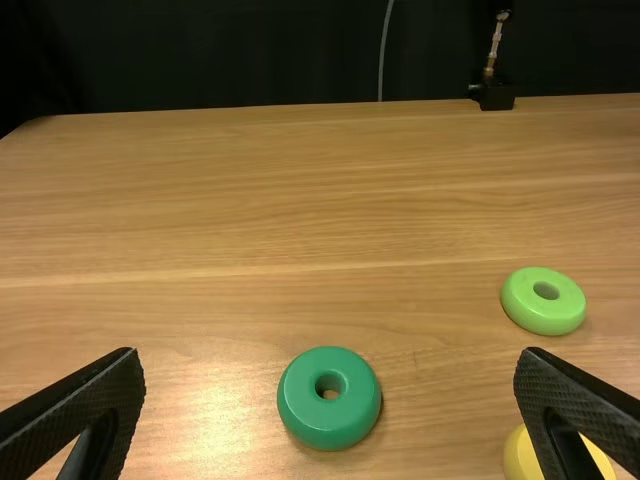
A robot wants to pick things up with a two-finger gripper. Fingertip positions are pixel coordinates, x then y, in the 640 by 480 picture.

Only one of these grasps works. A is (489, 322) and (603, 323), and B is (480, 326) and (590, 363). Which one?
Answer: A

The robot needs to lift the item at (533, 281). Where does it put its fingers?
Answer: [[486, 283], [596, 333]]

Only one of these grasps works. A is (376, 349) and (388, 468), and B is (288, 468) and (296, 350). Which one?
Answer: B

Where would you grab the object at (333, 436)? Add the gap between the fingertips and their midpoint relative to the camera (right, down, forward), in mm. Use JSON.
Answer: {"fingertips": [[260, 405], [396, 401]], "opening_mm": 78, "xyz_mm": [3, 94, 222]}

